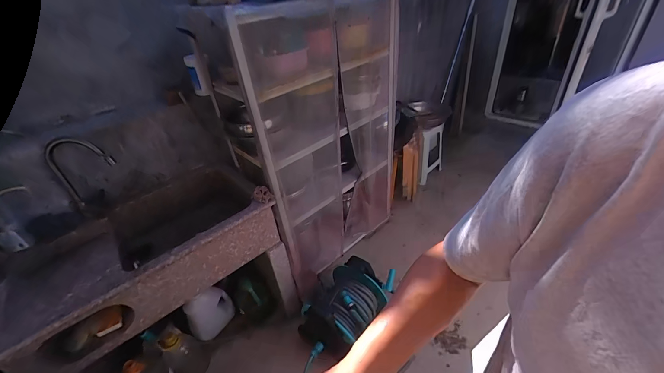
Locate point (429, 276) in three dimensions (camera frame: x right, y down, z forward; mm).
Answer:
(126, 117, 368)

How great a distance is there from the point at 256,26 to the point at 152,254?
3.310 ft

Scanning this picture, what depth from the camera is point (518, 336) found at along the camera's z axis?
0.794ft

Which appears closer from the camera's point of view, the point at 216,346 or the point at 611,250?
the point at 611,250

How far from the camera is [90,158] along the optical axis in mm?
1087

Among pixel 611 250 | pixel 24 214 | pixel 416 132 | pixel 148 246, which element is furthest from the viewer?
pixel 416 132

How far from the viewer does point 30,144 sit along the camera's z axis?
97.1cm

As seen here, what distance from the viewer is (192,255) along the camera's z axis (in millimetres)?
945

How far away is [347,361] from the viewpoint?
315 mm

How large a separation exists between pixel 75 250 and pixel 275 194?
74.2 centimetres

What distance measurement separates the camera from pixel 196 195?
1.32 metres

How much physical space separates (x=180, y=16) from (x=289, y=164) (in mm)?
660

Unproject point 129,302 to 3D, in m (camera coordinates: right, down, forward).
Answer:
(-0.622, 0.358, 0.871)

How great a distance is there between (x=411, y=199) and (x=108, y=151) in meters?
1.66

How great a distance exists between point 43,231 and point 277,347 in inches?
40.92

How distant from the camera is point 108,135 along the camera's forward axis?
1107 millimetres

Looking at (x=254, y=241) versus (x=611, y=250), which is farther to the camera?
(x=254, y=241)

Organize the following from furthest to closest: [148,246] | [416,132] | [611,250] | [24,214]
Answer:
[416,132]
[148,246]
[24,214]
[611,250]

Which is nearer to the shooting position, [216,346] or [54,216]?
[54,216]

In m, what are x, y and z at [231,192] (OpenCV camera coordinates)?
(-0.487, 0.028, 1.368)

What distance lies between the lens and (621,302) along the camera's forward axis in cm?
16.5

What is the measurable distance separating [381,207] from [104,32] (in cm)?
158.5

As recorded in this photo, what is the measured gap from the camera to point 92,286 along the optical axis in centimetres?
84.4
